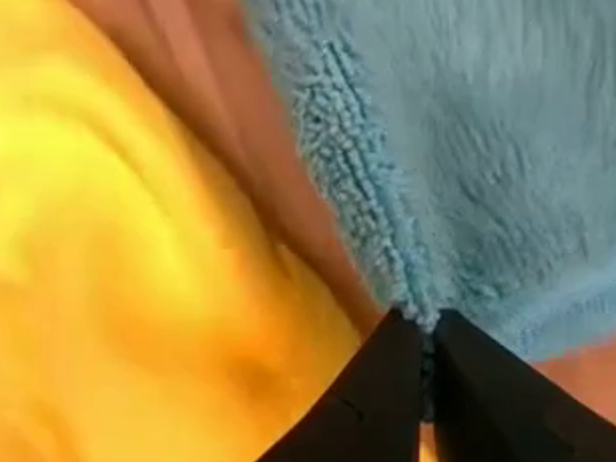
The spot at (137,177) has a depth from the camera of 17.7 cm.
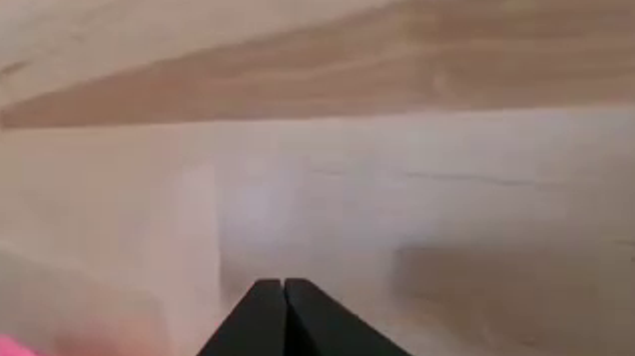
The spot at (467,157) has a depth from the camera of 10.5 cm.
